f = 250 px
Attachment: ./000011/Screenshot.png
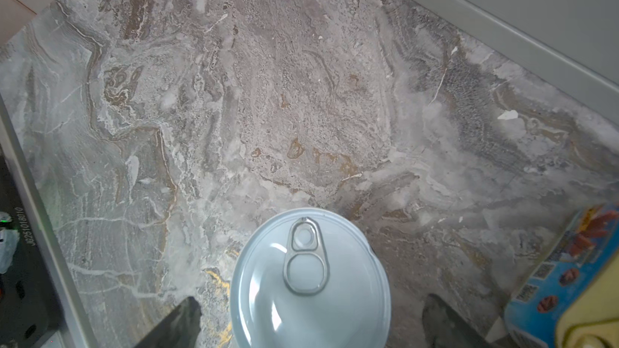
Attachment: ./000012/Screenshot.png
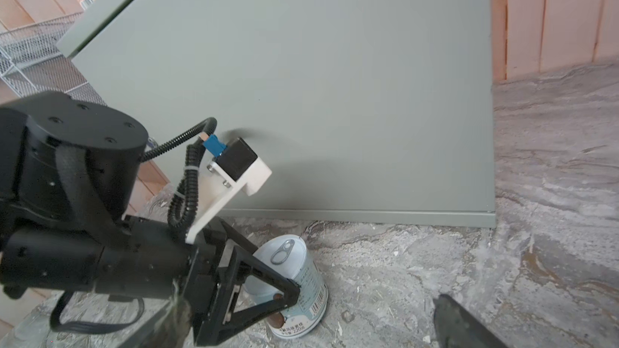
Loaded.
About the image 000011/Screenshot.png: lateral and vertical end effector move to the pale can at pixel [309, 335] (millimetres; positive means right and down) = 2, 25
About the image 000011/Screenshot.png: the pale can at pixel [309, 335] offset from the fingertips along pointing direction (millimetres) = 6
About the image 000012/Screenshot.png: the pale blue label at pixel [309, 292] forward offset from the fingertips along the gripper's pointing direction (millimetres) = 110
